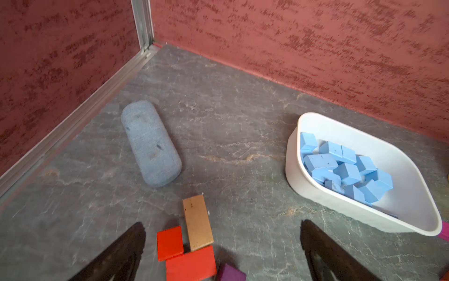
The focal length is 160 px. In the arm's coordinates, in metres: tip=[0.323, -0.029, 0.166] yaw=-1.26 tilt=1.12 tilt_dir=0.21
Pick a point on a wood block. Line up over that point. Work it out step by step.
Wood block: at (197, 221)
Spot straight below the gripper: (201, 247)
Gap right in the image: about -0.007 m
Gap up in the image: about 0.027 m
Image right, in the arm's axes = (cos(yaw), sin(yaw)) = (cos(-1.26), sin(-1.26)) = (0.306, -0.952)
Image up, in the arm's axes = (-sin(yaw), cos(yaw)) = (0.952, 0.306)
Move = gap right * image right + gap up * image up = -0.007 * (0.306, -0.952) + 0.027 * (0.952, 0.306) = (0.024, 0.015) m
Target = tip + move = (0.323, -0.029) + (0.024, 0.015) = (0.347, -0.014) m
Distance to move = sqrt(0.024^2 + 0.015^2) = 0.028 m
Lined up to begin with (within 0.02 m)? 0.028 >= 0.02, so no
